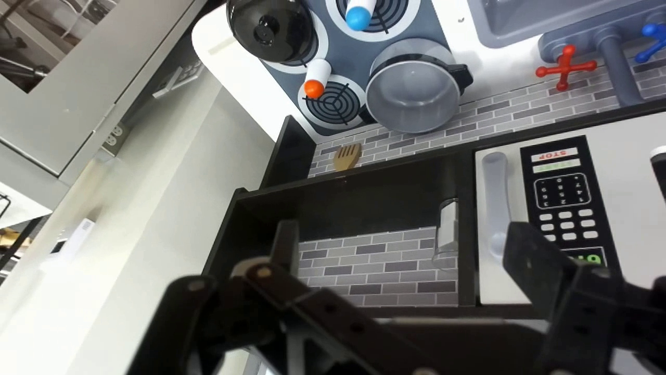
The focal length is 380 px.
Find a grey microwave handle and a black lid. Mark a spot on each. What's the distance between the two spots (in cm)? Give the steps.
Grey microwave handle: pixel (493, 163), depth ≈ 31.6 cm
Black lid: pixel (271, 26), depth ≈ 51.7 cm
Offset in the image plane ≈ 29.3 cm
Depth offset = 51.7 - 31.6 = 20.1 cm
Distance = sqrt(offset in the image plane^2 + depth offset^2) = sqrt(29.3^2 + 20.1^2) = 35.5 cm
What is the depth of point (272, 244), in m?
0.574
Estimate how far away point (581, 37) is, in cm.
44.0
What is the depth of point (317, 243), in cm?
56.9
